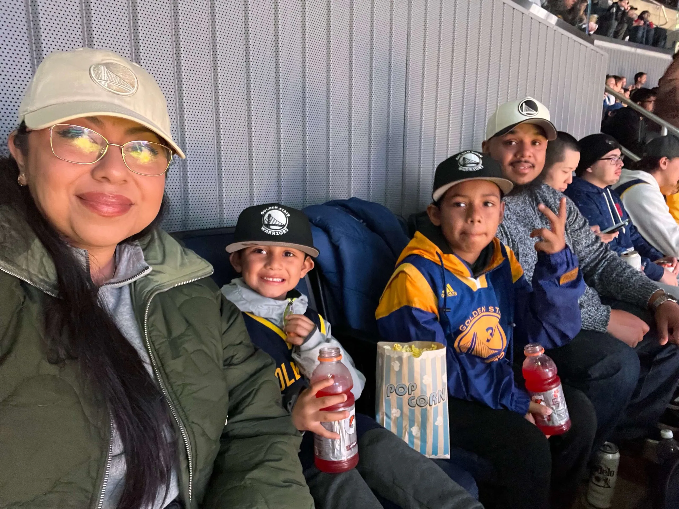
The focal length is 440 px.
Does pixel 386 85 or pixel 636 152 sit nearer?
pixel 386 85

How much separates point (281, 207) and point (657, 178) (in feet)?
12.3

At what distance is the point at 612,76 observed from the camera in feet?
21.6

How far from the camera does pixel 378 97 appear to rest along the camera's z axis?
2680 mm

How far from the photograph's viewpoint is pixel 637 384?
228cm

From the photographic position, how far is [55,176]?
0.84 meters

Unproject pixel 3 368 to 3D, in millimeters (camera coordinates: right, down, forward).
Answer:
(-572, 193, 748)

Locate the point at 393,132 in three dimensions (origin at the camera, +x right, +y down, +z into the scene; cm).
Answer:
(35, -78, 282)

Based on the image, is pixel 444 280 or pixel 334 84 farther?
pixel 334 84

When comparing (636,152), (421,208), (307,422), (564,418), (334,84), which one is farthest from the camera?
(636,152)

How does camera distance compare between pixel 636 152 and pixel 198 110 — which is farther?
pixel 636 152

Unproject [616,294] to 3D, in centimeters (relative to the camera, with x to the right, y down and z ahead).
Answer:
(157, 22, 248)

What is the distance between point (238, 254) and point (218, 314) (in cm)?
48

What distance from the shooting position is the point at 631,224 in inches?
133

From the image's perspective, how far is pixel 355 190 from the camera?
104 inches

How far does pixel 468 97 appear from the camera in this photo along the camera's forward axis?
344cm

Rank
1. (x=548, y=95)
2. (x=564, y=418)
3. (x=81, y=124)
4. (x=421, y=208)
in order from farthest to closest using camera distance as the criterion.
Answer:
(x=548, y=95) → (x=421, y=208) → (x=564, y=418) → (x=81, y=124)

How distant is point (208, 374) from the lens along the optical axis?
102 cm

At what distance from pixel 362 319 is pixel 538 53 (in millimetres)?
3650

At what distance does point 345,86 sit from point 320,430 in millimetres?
1927

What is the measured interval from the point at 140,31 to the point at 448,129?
230 centimetres

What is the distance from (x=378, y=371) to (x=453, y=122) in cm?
249

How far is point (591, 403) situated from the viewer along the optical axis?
5.72ft
